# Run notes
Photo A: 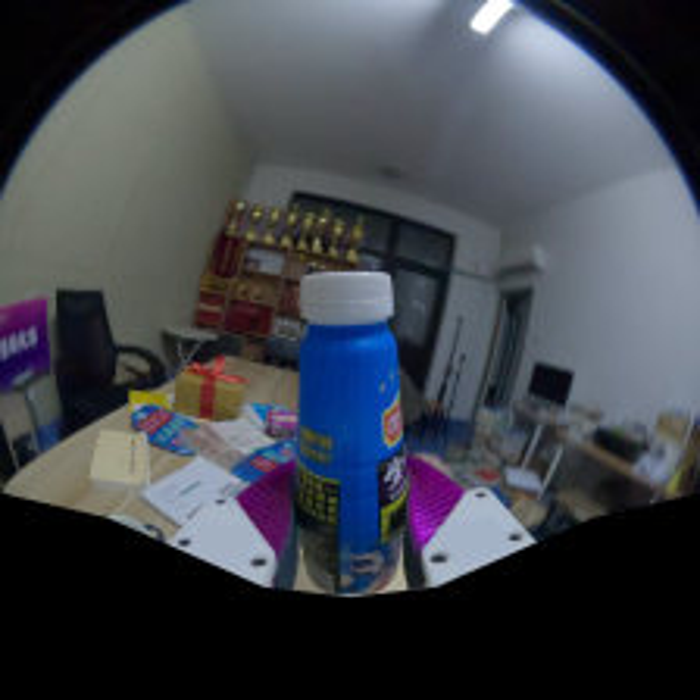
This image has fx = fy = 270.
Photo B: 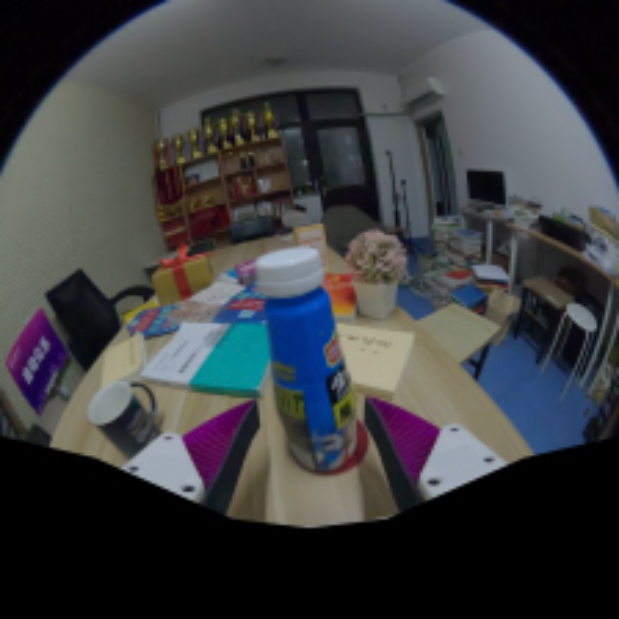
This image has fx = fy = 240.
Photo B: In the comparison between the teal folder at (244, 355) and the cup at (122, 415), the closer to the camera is the cup.
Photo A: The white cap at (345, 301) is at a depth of nine centimetres.
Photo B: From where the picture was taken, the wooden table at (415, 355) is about thirty-five centimetres away.
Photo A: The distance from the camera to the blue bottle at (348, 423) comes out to nine centimetres.
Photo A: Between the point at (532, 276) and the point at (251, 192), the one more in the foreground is the point at (532, 276).
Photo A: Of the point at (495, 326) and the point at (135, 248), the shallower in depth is the point at (135, 248).
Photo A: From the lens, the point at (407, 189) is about three hundred eight centimetres away.
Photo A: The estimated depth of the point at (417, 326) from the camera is three hundred forty-four centimetres.
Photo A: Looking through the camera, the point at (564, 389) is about one hundred eighty centimetres away.
